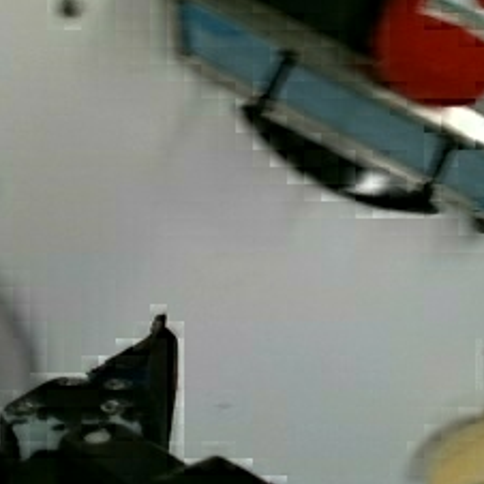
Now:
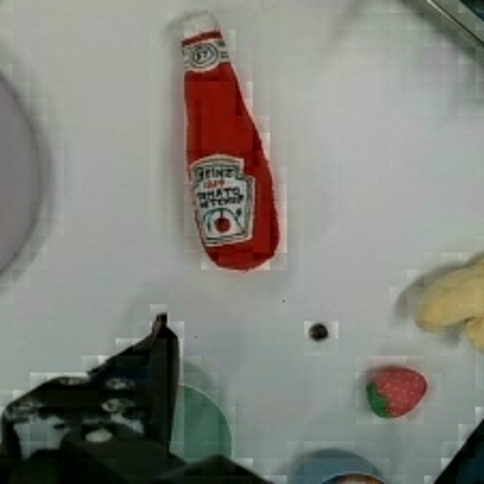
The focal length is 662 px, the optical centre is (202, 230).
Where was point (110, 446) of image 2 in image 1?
on the gripper
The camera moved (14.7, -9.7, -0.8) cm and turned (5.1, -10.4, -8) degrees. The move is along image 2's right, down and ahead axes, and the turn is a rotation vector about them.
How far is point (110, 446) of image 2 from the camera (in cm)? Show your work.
Match in image 1: it moves with the camera, so can't triangulate
Depth ≈ 10.0 cm
